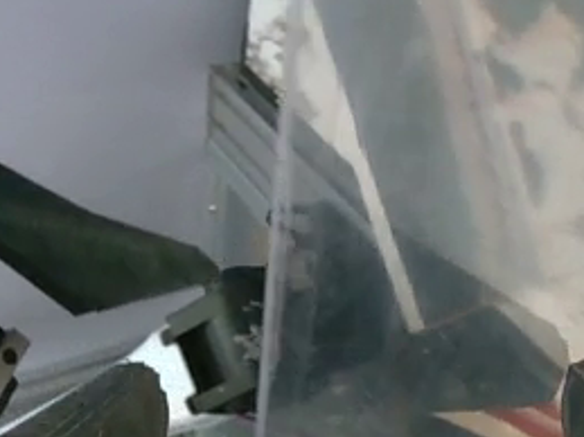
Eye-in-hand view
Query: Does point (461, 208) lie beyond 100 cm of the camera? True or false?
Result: False.
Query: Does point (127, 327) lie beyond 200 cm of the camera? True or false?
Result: False.
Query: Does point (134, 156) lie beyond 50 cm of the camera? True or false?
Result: True.
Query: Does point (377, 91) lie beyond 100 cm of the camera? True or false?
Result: False.
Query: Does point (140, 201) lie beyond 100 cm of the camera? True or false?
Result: False.
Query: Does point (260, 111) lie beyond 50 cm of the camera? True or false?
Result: True.
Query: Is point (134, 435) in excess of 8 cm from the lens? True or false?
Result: True.
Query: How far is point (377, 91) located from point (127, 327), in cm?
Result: 43.3 cm.
